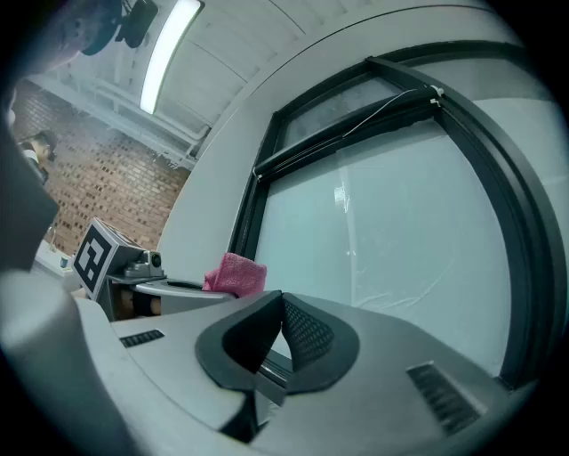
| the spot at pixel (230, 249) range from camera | 53.5 centimetres. |
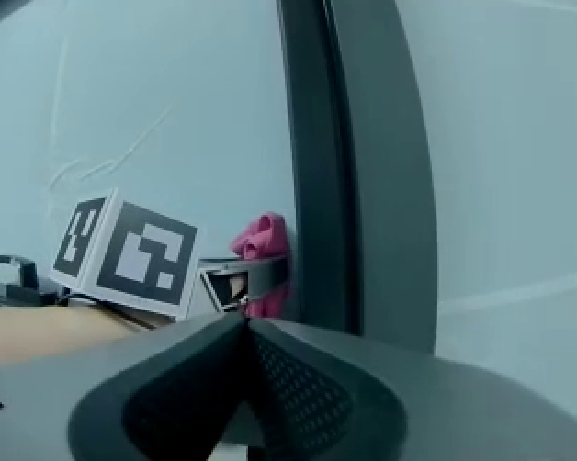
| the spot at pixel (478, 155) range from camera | 29.4 centimetres. |
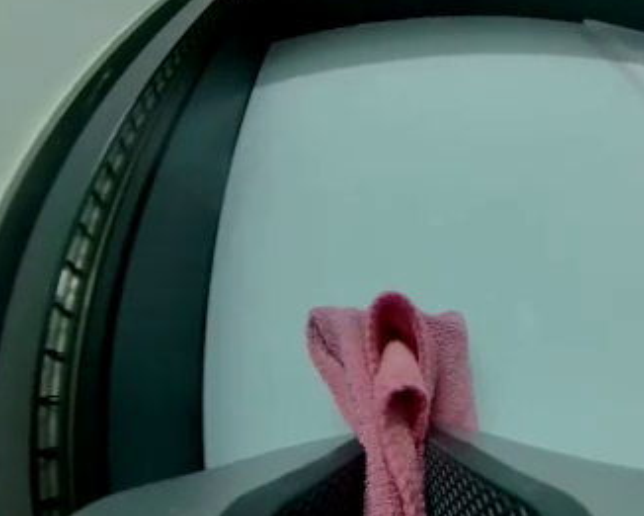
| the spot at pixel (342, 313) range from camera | 10.9 centimetres. |
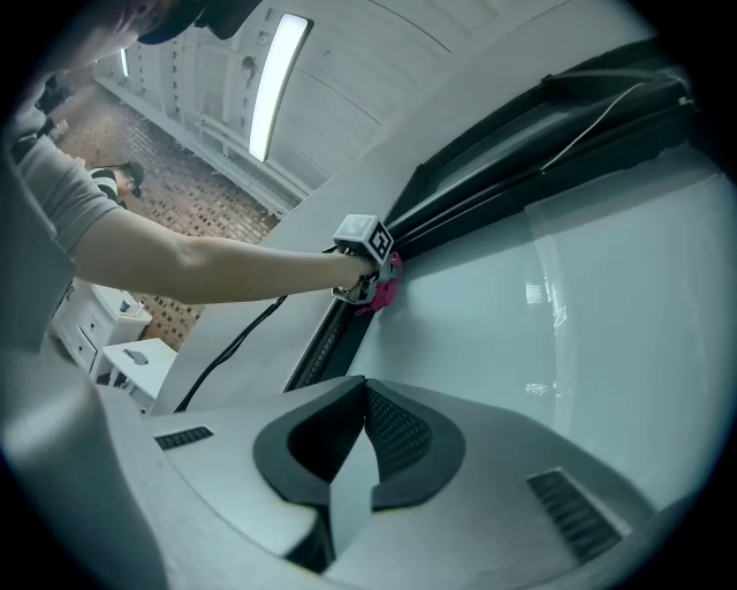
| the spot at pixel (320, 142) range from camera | 130.4 centimetres. |
